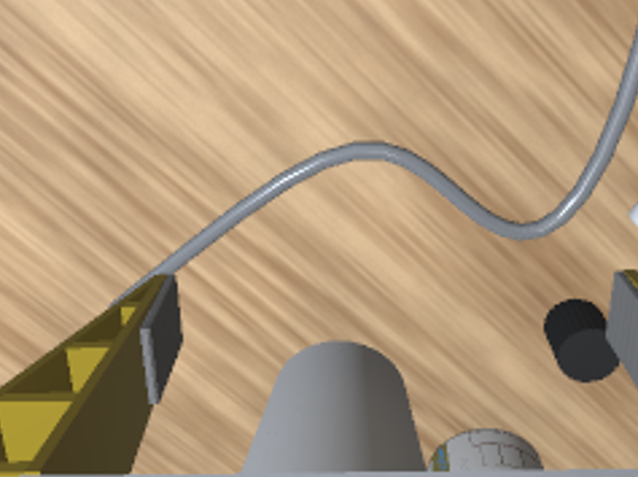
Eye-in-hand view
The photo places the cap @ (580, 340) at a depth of 26.1 centimeters.
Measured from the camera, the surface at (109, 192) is 27.0 centimeters away.
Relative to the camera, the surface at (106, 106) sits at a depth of 25.3 centimeters.
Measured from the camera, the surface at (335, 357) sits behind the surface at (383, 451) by 4.8 centimeters.
